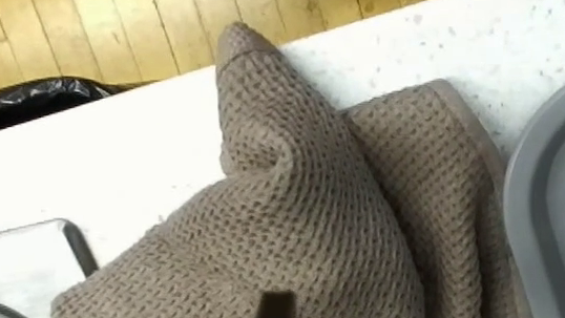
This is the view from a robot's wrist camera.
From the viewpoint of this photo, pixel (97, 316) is 31cm away.
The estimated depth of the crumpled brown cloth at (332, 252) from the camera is 28cm.
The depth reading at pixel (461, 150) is 30cm.
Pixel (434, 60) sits 32cm from the camera.
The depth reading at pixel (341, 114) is 32cm.
